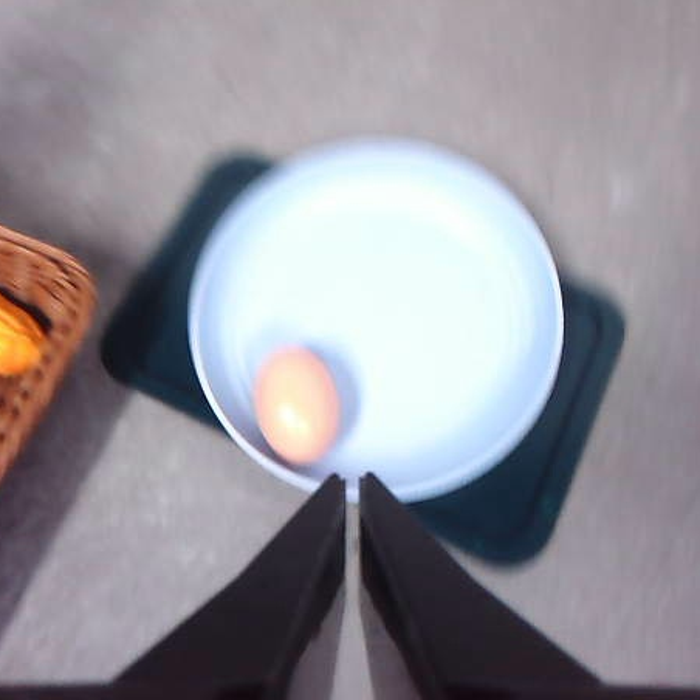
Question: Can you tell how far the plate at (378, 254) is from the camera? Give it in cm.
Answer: Looks like 40.9 cm.

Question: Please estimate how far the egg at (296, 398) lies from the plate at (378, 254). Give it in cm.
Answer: Close to 10.9 cm.

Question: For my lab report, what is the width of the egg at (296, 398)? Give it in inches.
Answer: Close to 1.7 in.

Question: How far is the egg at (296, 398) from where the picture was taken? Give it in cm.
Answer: It's 34.5 cm away.

